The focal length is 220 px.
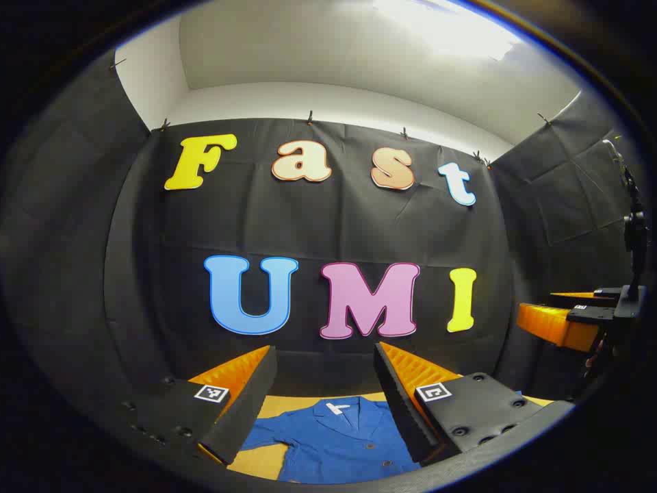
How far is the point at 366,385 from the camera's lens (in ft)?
2.247

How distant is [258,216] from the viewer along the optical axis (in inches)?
29.25

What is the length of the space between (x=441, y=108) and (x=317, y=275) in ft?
5.773

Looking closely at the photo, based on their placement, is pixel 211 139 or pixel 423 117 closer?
pixel 211 139

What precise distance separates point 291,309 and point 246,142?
0.784m

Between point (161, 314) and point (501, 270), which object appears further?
point (501, 270)

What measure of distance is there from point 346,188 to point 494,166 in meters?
1.031

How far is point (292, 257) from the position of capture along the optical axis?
0.735 metres

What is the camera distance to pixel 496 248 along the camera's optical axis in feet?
2.815

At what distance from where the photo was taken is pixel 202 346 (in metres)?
0.646

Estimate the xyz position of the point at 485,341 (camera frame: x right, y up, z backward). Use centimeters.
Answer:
(74.9, -50.0, -74.5)

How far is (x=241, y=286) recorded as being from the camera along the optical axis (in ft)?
2.305

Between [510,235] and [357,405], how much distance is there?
1.167 m

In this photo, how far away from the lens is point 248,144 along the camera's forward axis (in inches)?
30.98

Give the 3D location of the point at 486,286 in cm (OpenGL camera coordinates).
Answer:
(72.7, -20.2, -80.1)

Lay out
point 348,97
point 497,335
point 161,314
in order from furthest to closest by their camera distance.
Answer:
point 348,97, point 497,335, point 161,314

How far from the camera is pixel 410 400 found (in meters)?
0.066

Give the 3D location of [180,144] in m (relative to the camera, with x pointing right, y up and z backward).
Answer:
(-0.686, 0.548, -0.745)

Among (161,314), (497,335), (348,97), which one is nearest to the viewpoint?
(161,314)

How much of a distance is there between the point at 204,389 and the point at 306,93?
1.419m

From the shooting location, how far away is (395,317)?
72.6 cm

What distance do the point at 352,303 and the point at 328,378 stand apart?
0.348m

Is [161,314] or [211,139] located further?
[211,139]
